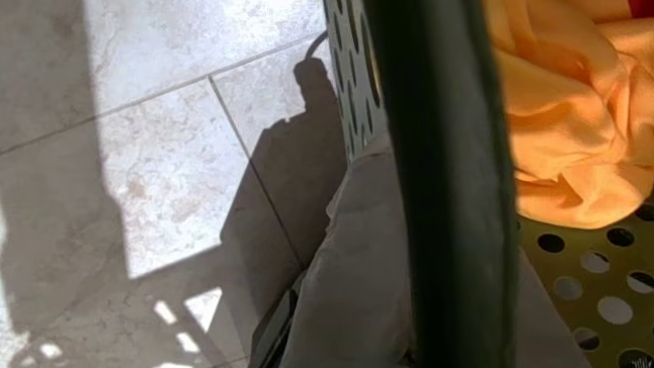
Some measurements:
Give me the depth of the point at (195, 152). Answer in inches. Around 27.4 inches.
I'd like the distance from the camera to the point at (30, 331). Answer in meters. Depth: 0.777 meters.
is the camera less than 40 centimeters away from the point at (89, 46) no
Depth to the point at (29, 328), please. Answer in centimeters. It's roughly 77.6 centimeters from the lens.
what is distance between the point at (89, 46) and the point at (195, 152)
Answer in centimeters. Somewhere around 14.5 centimeters.
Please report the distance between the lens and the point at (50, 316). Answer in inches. I'd say 30.3 inches.
